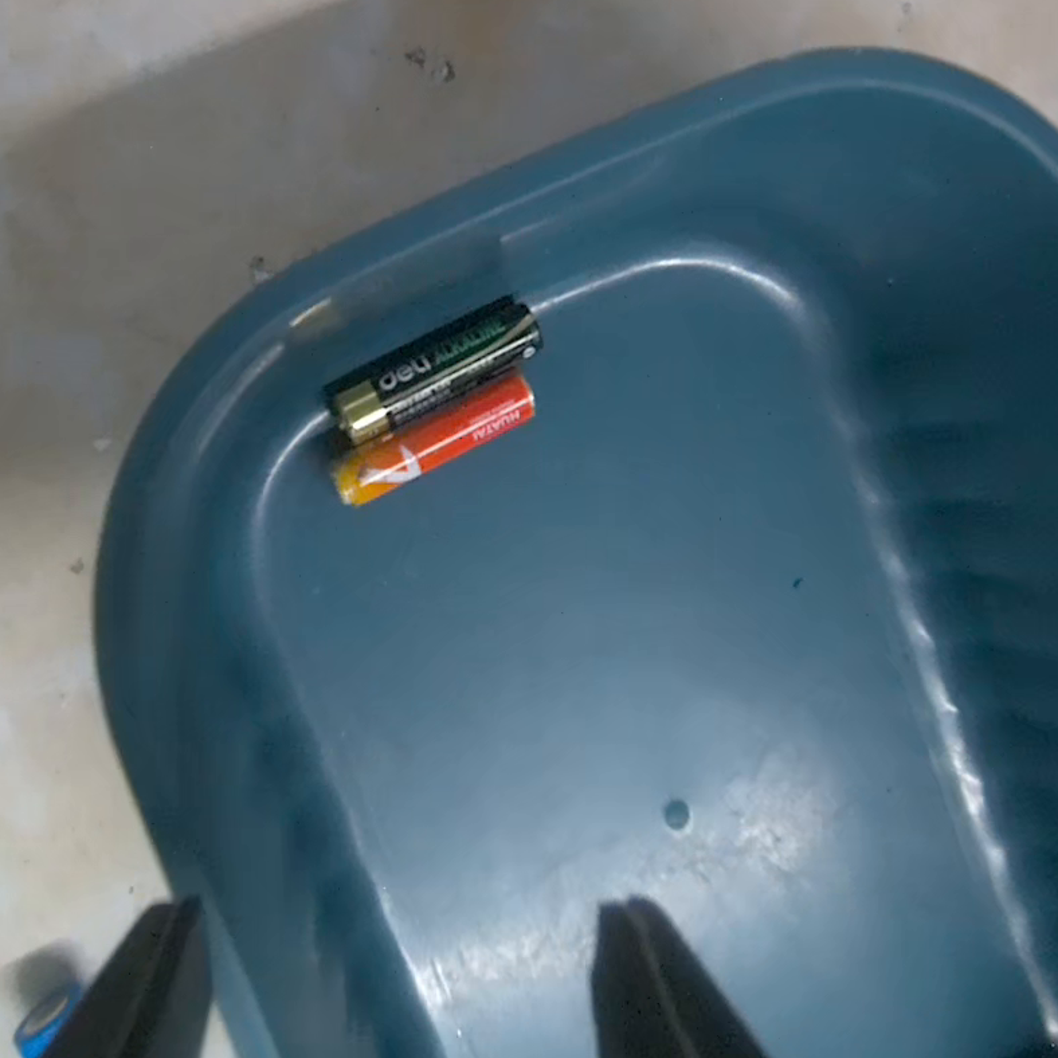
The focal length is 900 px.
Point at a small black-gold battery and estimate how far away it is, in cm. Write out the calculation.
Location: (488, 339)
Edge pixels: (335, 419), (535, 319)
Span in the image = sqrt((535 - 335)**2 + (419 - 319)**2) = 224 px
Actual span ~ 4.4 cm
Depth = focal length * actual span / span in the image = 900 * 4.4 / 224 = 17.7 cm
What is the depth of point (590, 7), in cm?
19.3
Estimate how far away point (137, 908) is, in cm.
18.4
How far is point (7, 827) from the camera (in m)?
0.181
